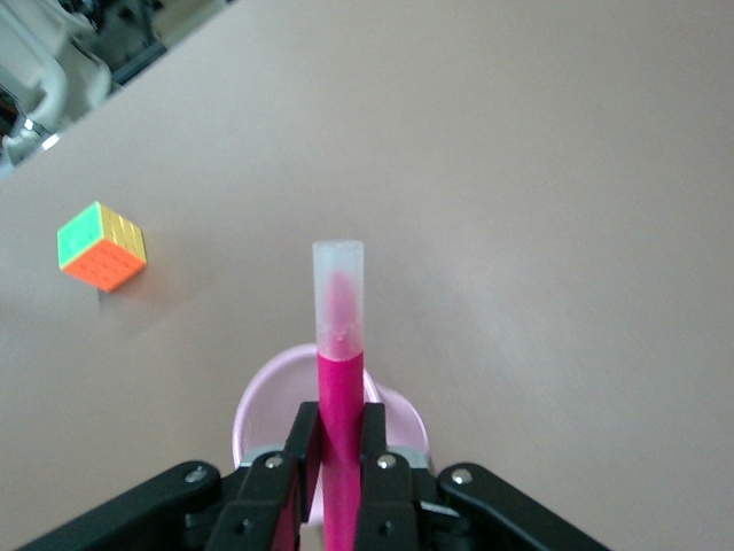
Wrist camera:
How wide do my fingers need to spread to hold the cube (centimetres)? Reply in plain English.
A gripper closing on the cube needs an opening of about 9.0 cm.
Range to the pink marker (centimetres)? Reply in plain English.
The depth of the pink marker is 13.1 cm.
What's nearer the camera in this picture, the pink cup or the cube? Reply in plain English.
Of the pink cup and the cube, the camera is closer to the pink cup.
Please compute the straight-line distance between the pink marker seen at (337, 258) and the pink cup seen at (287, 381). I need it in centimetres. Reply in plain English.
distance from the pink marker seen at (337, 258) to the pink cup seen at (287, 381) is roughly 16.2 cm
